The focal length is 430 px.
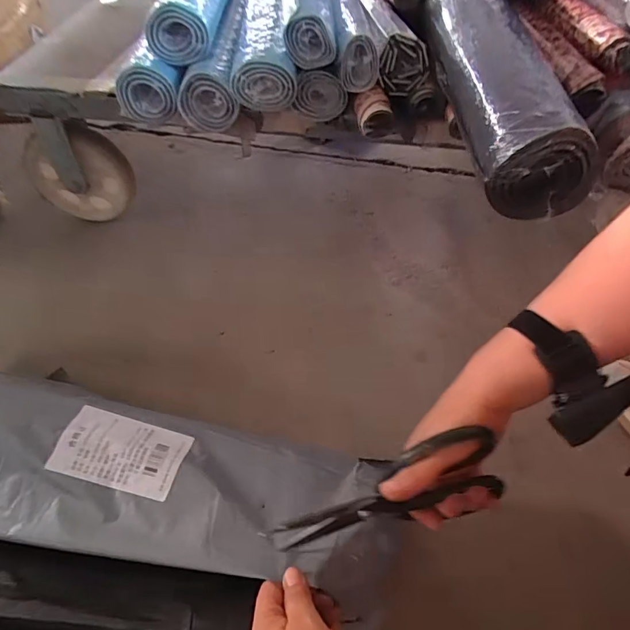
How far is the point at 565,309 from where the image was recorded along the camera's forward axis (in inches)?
13.48

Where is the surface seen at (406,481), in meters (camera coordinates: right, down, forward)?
(0.069, 0.126, 0.325)

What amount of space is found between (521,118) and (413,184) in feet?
2.205

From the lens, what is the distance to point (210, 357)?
0.721 meters

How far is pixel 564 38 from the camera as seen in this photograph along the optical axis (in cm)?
62.3

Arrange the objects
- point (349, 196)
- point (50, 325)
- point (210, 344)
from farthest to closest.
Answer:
1. point (349, 196)
2. point (50, 325)
3. point (210, 344)

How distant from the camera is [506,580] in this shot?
546mm

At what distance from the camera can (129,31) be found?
2.866ft

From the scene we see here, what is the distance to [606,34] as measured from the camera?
1.859ft

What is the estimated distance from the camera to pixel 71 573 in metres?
0.441

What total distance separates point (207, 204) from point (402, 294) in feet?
1.982

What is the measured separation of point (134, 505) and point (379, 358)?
17.38 inches

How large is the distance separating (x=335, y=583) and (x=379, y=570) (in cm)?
4.8

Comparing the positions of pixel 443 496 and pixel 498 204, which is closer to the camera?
pixel 443 496

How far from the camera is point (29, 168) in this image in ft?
2.688

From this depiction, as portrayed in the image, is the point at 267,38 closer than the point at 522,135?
No

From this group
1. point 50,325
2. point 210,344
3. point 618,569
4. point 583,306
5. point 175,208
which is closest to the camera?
point 583,306

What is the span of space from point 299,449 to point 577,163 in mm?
419

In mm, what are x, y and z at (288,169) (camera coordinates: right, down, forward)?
(-67, -370, 1097)

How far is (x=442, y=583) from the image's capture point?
543mm

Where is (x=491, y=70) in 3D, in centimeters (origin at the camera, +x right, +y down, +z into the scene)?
(18.9, -26.1, 46.0)

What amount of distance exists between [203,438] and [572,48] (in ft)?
2.319
